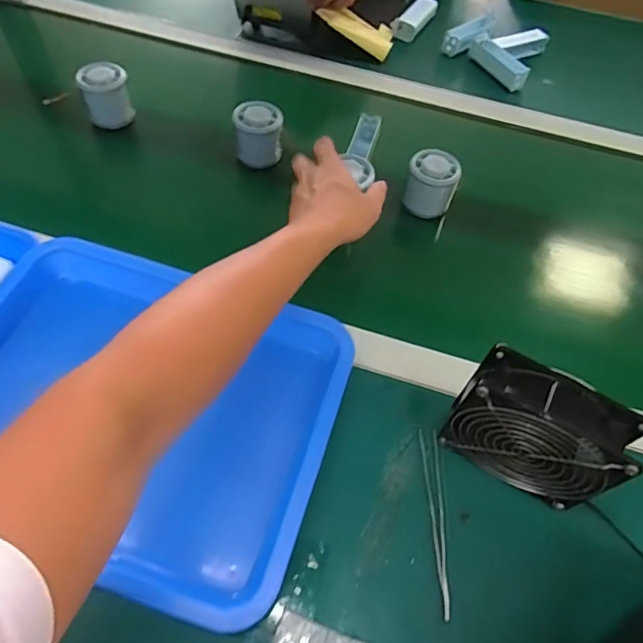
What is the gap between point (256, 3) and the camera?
0.77 m

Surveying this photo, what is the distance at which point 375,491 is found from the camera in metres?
0.43

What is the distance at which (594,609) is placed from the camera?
388 millimetres

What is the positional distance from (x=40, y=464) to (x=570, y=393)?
328 mm

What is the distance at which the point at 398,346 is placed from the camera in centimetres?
49.0

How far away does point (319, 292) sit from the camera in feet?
2.10

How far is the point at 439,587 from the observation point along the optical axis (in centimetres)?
38.6

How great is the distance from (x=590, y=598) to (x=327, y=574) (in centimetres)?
20.3

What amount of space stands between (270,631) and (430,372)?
0.822 feet

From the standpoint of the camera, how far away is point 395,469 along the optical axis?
0.44 metres

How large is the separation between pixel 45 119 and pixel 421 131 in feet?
2.31

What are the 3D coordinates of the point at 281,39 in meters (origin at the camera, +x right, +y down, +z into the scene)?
(-0.063, -0.441, 0.799)

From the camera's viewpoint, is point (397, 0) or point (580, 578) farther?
point (397, 0)

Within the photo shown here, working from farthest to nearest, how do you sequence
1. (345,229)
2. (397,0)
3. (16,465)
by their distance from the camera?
(397,0) > (345,229) > (16,465)

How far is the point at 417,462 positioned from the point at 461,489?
0.137ft

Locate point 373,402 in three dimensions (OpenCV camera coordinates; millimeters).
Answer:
(48, 75, 473)

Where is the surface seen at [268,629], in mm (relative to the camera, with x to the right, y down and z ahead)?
(-38, 221, 366)

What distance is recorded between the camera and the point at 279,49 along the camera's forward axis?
81.1 cm

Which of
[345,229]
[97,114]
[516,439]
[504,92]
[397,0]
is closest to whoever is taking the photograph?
[516,439]

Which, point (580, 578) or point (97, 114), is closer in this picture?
point (580, 578)

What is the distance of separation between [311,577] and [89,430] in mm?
228

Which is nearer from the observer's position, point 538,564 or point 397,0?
point 538,564

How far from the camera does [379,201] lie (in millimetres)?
493
